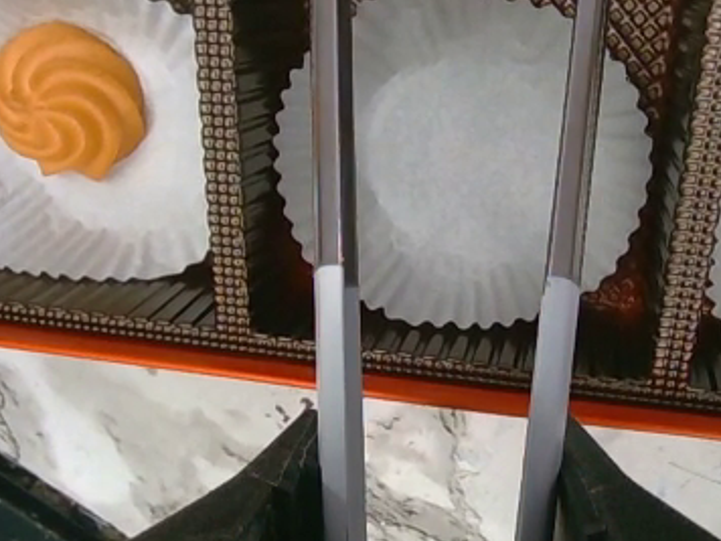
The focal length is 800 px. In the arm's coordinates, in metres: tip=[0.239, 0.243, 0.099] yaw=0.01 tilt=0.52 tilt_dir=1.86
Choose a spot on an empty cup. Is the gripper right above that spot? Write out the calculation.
Empty cup: at (464, 159)
Spot straight below the gripper: (485, 339)
Error right in the image ~ -0.010 m
Error up in the image ~ 0.038 m
Image right, in the arm's axes = (cos(yaw), sin(yaw)) = (cos(0.01), sin(0.01)) = (1.000, 0.010)
Image up, in the arm's axes = (-sin(yaw), cos(yaw)) = (-0.010, 1.000)
Move = error right * image right + error up * image up = -0.010 * (1.000, 0.010) + 0.038 * (-0.010, 1.000) = (-0.010, 0.038) m
Target = tip + move = (0.239, 0.243) + (-0.010, 0.038) = (0.229, 0.281) m
Length of the move = sqrt((-0.010)**2 + 0.038**2) = 0.039 m
Lined up (within 0.02 m)? 0.039 >= 0.02, so no
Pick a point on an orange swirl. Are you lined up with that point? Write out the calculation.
Orange swirl: at (67, 100)
Spot straight below the gripper: (485, 339)
Error right in the image ~ -0.113 m
Error up in the image ~ 0.055 m
Image right, in the arm's axes = (cos(yaw), sin(yaw)) = (cos(0.01), sin(0.01)) = (1.000, 0.010)
Image up, in the arm's axes = (-sin(yaw), cos(yaw)) = (-0.010, 1.000)
Move = error right * image right + error up * image up = -0.113 * (1.000, 0.010) + 0.055 * (-0.010, 1.000) = (-0.114, 0.054) m
Target = tip + move = (0.239, 0.243) + (-0.114, 0.054) = (0.125, 0.297) m
Length of the move = sqrt((-0.114)**2 + 0.054**2) = 0.126 m
Lined up (within 0.02 m)? 0.126 >= 0.02, so no
